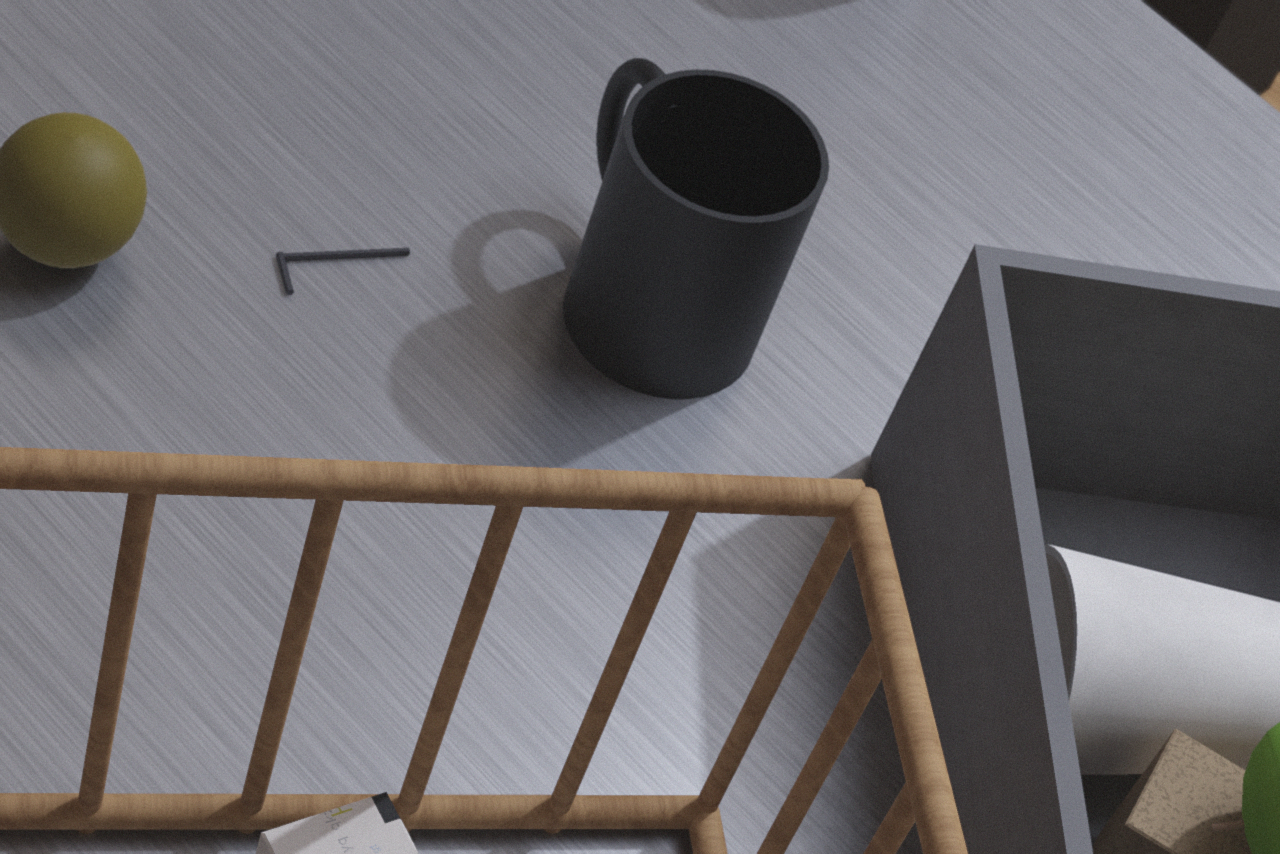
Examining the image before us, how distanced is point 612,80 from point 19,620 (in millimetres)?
313

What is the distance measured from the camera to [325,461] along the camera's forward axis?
0.726 m

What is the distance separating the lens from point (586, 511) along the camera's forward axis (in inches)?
38.62

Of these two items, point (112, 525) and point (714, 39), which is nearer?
point (112, 525)

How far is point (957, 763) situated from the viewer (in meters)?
0.890

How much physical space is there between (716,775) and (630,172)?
224 millimetres

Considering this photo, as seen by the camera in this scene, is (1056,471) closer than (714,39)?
Yes

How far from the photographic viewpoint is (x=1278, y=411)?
100.8 cm

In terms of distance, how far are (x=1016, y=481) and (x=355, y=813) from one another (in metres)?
0.239

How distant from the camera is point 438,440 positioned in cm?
98.5

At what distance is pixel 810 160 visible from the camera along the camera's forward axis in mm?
995

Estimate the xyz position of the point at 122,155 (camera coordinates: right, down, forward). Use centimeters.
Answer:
(-18.7, -9.8, 96.7)

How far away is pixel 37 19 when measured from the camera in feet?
3.518

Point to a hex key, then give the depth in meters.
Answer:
(330, 255), 1.027 meters

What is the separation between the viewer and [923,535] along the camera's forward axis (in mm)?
957

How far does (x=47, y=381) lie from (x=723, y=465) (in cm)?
25.1

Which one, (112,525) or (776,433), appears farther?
(776,433)

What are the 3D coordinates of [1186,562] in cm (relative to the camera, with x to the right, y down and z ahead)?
(21.1, 5.2, 103.4)
